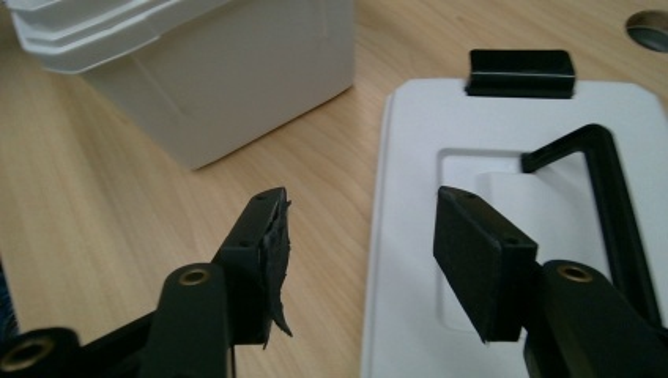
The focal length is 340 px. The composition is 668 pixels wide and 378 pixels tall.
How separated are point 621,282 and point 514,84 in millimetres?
142

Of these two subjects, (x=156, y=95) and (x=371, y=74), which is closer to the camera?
(x=156, y=95)

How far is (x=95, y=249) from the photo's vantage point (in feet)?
0.816

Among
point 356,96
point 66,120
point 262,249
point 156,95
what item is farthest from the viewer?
point 66,120

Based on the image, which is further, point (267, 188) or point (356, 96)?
point (356, 96)

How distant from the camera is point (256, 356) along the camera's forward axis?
0.674 feet

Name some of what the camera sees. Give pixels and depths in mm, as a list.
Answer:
- black handle (605, 181): 162 mm

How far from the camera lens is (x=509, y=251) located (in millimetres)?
69

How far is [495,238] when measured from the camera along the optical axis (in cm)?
7.2

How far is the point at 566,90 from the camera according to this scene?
230 millimetres

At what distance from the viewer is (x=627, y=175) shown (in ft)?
0.676

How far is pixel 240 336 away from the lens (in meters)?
0.075

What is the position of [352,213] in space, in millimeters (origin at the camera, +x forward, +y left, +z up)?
(239, -14, -16)

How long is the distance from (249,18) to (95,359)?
0.582 feet

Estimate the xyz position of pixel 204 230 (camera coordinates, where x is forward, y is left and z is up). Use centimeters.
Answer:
(24.6, 9.3, -2.9)

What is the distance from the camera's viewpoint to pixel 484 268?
0.075m

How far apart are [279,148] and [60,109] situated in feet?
0.725

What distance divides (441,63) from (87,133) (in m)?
0.314
